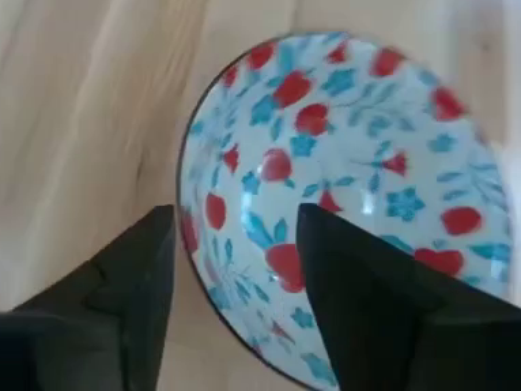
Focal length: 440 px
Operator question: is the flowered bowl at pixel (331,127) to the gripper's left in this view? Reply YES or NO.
NO
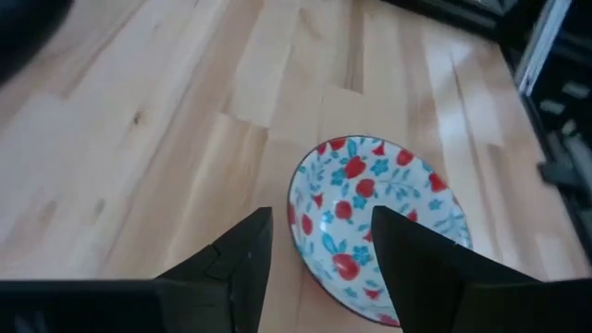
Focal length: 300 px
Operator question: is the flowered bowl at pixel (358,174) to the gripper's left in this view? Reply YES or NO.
NO
